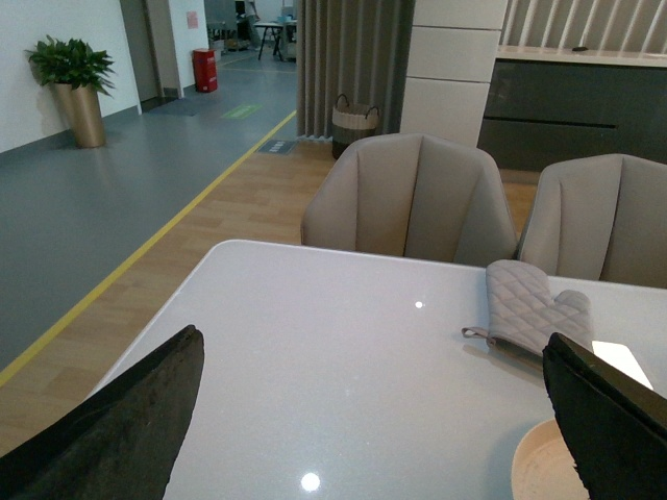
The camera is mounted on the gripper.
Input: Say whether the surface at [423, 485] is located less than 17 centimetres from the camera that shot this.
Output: no
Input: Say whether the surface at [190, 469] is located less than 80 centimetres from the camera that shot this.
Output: yes
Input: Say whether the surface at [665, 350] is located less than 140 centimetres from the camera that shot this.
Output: yes
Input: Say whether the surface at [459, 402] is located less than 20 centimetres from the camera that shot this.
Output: no
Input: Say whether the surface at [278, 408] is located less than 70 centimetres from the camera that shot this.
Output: yes
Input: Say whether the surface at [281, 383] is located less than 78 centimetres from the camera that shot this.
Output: yes
